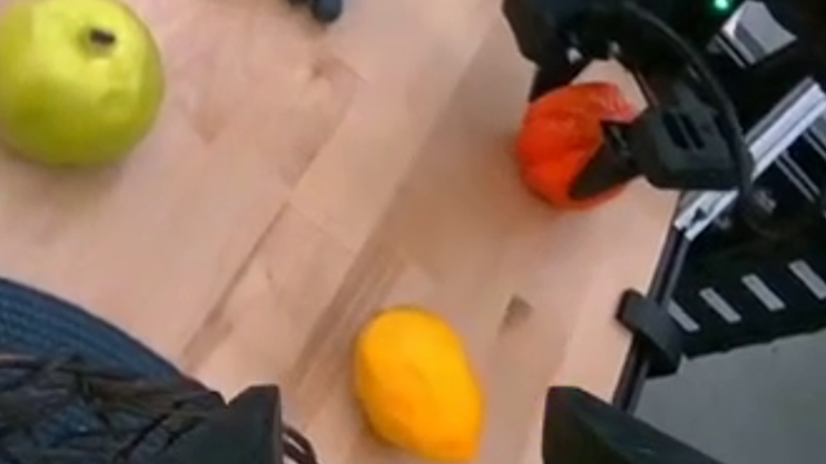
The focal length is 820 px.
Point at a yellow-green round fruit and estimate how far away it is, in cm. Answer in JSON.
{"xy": [69, 58], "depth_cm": 30.8}
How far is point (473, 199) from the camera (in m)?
0.48
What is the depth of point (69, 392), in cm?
23.9
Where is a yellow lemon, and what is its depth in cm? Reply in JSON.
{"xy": [420, 397], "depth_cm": 36.7}
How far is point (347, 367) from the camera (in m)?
0.41
